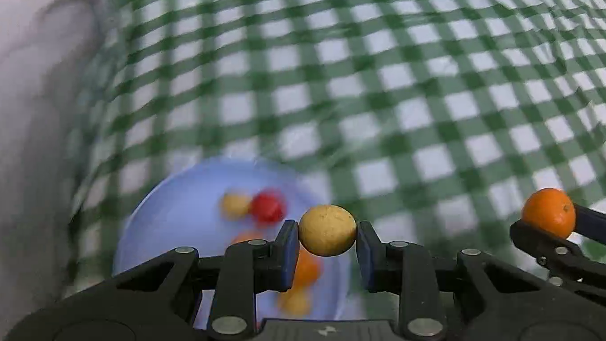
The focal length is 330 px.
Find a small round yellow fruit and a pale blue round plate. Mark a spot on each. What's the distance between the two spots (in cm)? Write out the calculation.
Small round yellow fruit: at (328, 230), depth ≈ 13.4 cm
Pale blue round plate: at (177, 221), depth ≈ 27.3 cm
Offset across the image ≈ 14.1 cm
Depth offset = 27.3 - 13.4 = 13.9 cm
Total distance = √(offset across the image² + depth offset²) = √(14.1² + 13.9²) = 19.8 cm
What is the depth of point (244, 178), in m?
0.288
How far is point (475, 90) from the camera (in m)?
0.356
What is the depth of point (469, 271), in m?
0.080
